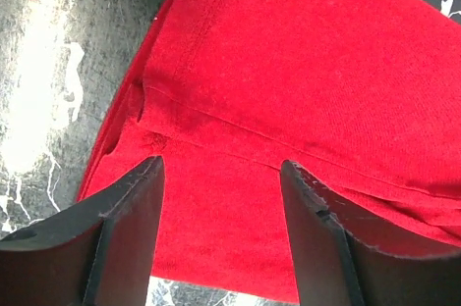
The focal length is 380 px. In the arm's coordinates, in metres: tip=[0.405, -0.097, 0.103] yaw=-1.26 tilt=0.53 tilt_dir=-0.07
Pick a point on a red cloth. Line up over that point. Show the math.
Red cloth: at (283, 52)
Going straight down, the gripper lands at: (194, 103)
Offset right in the image ≈ 0.054 m
Offset up in the image ≈ 0.028 m
Image right, in the arm's axes = (cos(yaw), sin(yaw)) = (cos(-1.26), sin(-1.26)) = (0.306, -0.952)
Image up, in the arm's axes = (-sin(yaw), cos(yaw)) = (0.952, 0.306)
Move = offset right × image right + offset up × image up = 0.054 × (0.306, -0.952) + 0.028 × (0.952, 0.306) = (0.043, -0.043) m
Goal = tip + move = (0.405, -0.097) + (0.043, -0.043) = (0.448, -0.140) m
Distance to move = √(0.043² + (-0.043)²) = 0.061 m
Lined up already (within 0.02 m)? 0.061 ≥ 0.02, so no
